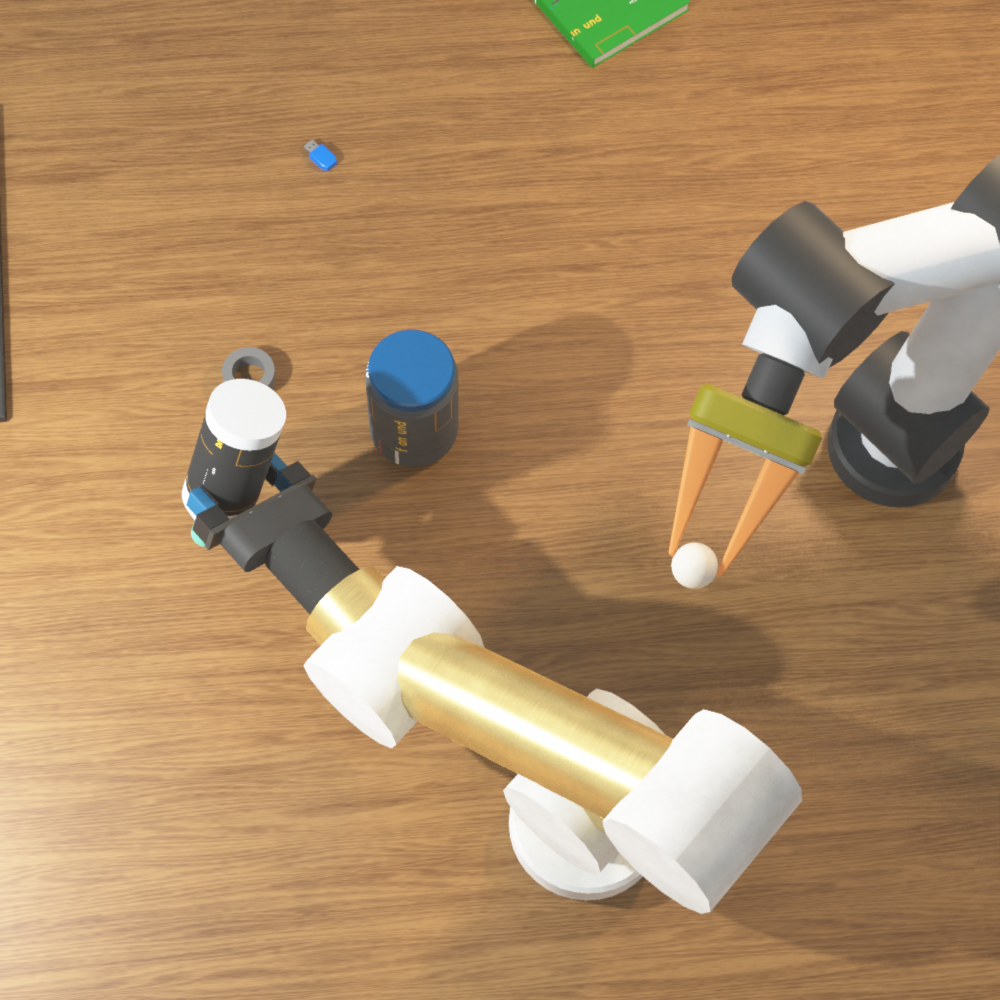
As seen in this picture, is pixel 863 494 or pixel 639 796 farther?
pixel 863 494

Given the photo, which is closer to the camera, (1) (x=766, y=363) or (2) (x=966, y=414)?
(1) (x=766, y=363)

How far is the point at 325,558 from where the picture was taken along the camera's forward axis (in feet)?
5.942

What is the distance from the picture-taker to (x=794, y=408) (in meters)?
2.074

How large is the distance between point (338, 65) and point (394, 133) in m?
0.104

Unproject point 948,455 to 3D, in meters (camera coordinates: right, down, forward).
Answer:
(0.422, -0.042, 1.984)

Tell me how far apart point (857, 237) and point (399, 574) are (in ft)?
1.574

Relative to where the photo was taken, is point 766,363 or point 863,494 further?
point 863,494

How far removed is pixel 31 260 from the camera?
212.4 cm

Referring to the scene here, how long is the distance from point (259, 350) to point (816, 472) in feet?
1.826

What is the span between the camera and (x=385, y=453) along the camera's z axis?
79.87 inches

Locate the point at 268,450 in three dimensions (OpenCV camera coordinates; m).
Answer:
(-0.199, -0.043, 1.813)

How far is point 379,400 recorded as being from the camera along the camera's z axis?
1.940 m

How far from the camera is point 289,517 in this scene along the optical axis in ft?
6.050

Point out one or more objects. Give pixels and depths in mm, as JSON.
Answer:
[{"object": "plug", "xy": [321, 155], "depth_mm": 2169}, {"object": "bottle", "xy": [235, 445], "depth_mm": 1792}]

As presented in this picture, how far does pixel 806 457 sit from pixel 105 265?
30.25 inches

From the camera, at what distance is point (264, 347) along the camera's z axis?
209.0 cm

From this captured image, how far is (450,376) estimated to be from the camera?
6.341 ft
